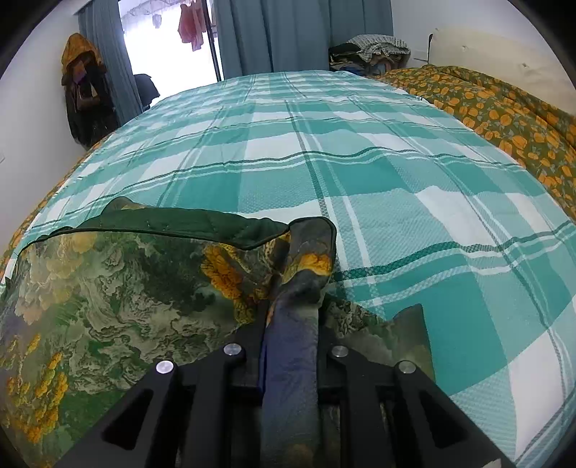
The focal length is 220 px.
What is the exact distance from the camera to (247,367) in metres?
0.07

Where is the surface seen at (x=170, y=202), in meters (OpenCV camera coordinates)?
(-0.129, -0.053, 0.223)

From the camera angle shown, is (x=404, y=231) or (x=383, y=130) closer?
(x=404, y=231)

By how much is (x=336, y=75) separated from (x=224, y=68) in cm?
130.2

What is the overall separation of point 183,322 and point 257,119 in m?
0.41

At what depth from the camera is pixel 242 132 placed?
343 mm

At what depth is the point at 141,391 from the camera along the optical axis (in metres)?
0.05

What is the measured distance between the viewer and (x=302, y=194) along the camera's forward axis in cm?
20.5

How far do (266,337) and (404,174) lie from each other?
236 mm

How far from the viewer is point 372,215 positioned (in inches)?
6.90

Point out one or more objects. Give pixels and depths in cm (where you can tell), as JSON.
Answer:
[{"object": "orange floral sheet", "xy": [504, 119]}, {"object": "checked cover", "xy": [396, 180], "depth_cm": 20.8}]

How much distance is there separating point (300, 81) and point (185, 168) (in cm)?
85.1

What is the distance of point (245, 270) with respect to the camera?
0.10 metres

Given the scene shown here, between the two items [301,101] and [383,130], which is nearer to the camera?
[383,130]

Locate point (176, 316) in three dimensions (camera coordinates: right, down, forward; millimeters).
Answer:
(-54, 35, 98)

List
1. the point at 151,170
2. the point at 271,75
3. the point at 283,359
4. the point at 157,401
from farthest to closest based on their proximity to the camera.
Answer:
the point at 271,75 → the point at 151,170 → the point at 283,359 → the point at 157,401

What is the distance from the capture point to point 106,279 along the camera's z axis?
9.3cm

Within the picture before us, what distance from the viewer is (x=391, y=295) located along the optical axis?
12.6 cm
